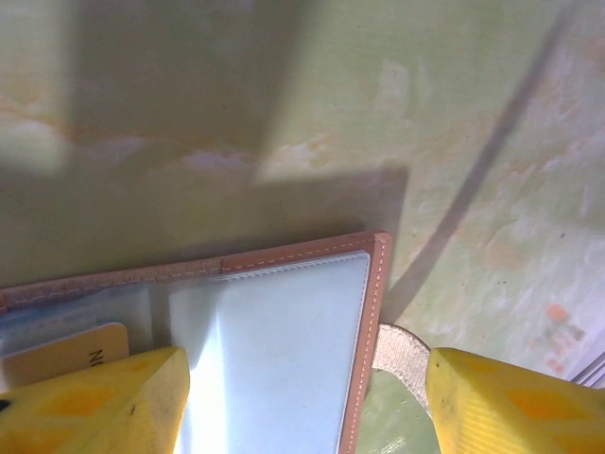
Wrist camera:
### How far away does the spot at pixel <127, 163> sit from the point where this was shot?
about 77 millimeters

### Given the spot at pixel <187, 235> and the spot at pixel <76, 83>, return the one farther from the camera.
the spot at pixel <187, 235>

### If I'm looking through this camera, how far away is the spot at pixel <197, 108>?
about 81 millimeters

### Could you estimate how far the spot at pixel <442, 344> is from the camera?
about 189 millimeters

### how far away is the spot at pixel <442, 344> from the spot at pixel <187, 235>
about 152 millimeters

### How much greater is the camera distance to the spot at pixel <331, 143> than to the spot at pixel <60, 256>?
about 29 millimeters

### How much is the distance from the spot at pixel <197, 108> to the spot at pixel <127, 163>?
about 19 millimeters

